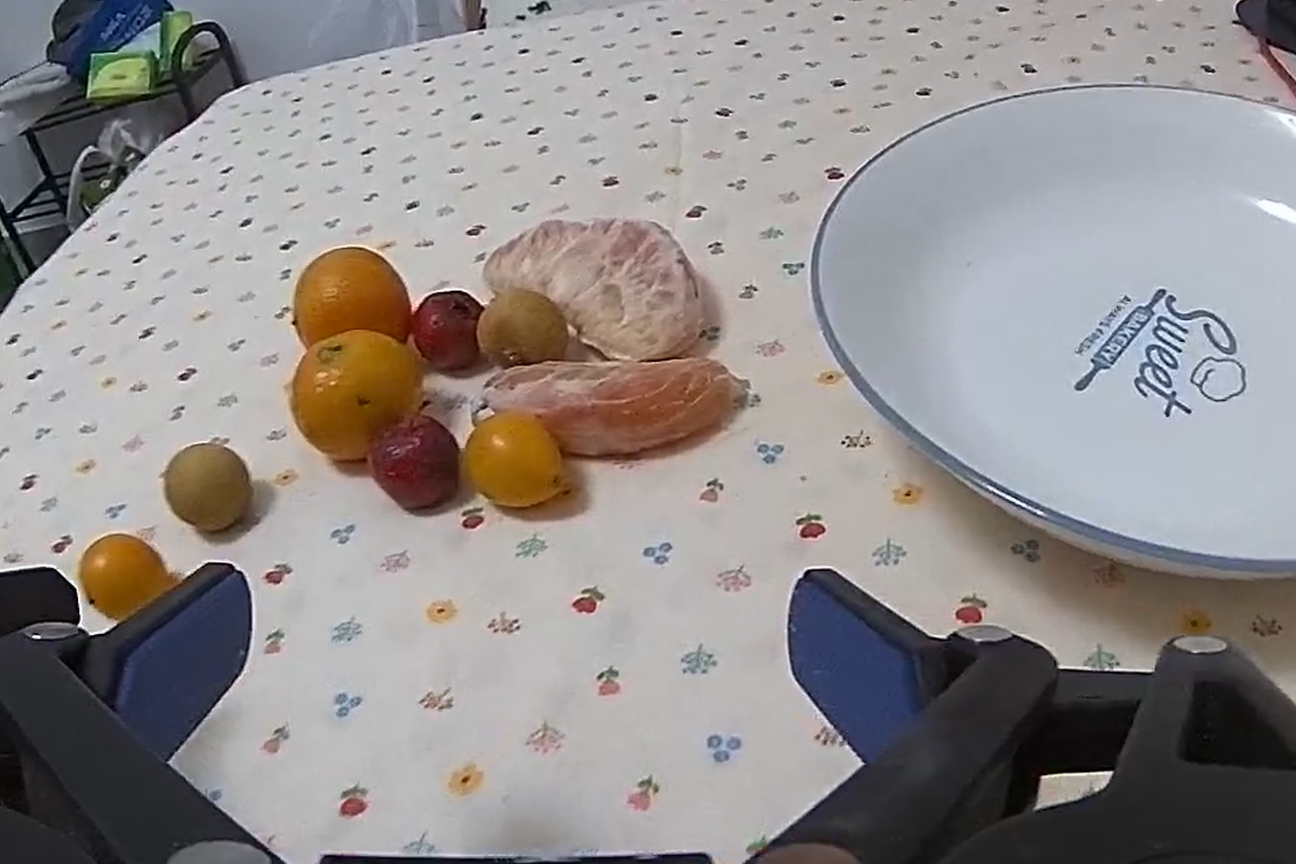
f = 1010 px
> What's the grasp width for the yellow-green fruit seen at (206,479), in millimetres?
27 millimetres.
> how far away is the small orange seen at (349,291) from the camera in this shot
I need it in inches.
12.3 inches.
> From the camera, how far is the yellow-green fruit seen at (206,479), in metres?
0.278 metres.
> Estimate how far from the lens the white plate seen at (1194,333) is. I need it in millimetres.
237 millimetres.
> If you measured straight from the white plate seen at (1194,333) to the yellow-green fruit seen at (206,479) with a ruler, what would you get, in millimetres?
286 millimetres.
